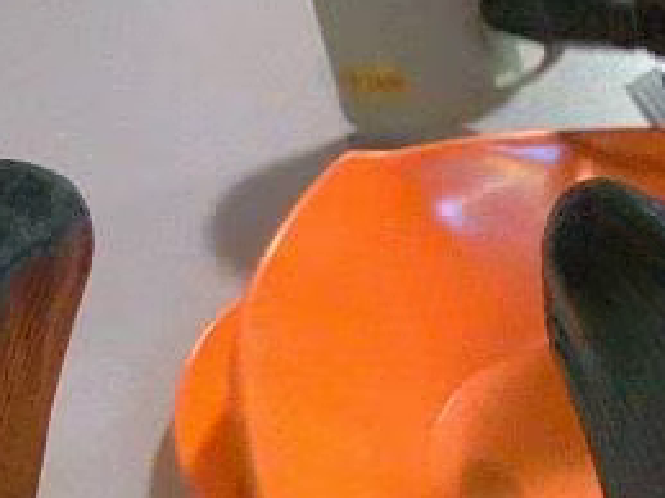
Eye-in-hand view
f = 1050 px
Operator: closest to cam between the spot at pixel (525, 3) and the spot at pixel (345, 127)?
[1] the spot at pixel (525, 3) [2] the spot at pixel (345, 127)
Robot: [1] the spot at pixel (525, 3)
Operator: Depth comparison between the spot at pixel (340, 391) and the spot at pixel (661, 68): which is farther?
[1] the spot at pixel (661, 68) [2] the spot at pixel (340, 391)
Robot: [1] the spot at pixel (661, 68)
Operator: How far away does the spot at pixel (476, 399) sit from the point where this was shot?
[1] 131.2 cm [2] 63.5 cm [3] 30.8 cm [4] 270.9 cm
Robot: [3] 30.8 cm
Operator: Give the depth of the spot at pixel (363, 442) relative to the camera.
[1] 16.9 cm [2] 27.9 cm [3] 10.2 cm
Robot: [2] 27.9 cm
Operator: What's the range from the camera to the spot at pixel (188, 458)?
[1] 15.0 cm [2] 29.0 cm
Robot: [2] 29.0 cm
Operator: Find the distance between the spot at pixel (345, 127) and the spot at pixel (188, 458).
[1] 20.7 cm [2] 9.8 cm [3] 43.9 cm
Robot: [1] 20.7 cm
